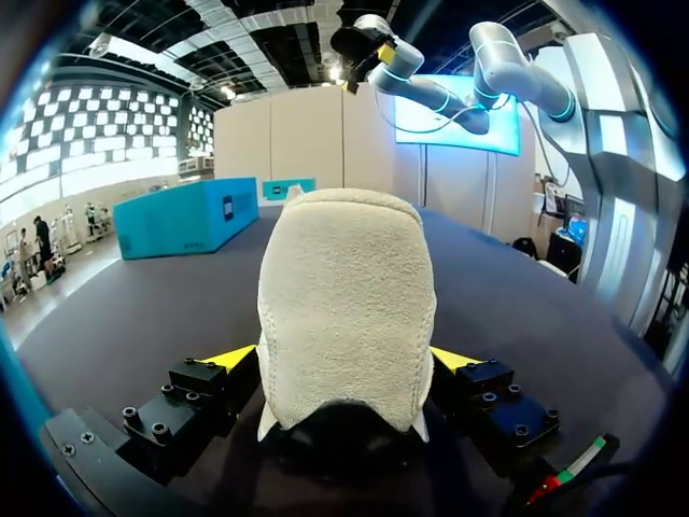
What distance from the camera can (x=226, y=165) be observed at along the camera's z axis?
2233mm

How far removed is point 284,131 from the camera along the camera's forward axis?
6.611 ft

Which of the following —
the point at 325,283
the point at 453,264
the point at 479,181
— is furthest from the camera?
the point at 479,181

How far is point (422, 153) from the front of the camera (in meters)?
1.905

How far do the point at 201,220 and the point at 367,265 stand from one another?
416mm

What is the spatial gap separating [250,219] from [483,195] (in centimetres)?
239.1

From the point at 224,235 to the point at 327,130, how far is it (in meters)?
1.971

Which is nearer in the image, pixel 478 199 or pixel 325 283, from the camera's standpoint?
pixel 325 283

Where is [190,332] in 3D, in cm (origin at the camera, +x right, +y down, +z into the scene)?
(-14.8, 6.6, 17.8)

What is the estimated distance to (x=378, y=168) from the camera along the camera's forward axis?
2060 mm

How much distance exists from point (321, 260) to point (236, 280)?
26.5 cm

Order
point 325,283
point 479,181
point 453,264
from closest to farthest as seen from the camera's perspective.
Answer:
point 325,283, point 453,264, point 479,181

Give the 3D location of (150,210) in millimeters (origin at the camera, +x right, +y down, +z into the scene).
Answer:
(-398, -111, 337)

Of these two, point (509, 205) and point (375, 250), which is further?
point (509, 205)

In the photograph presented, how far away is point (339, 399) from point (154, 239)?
51.3 cm

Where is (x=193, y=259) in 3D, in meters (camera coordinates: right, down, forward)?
(-0.280, -0.009, 0.363)

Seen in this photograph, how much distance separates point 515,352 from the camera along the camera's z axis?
14.5cm

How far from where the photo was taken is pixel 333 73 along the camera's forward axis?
13.706 feet

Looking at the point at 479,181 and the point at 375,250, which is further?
the point at 479,181

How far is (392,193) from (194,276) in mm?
2096

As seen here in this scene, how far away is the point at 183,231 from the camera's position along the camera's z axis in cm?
36.7

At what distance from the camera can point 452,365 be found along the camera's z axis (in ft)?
0.252

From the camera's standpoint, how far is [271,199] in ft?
5.486
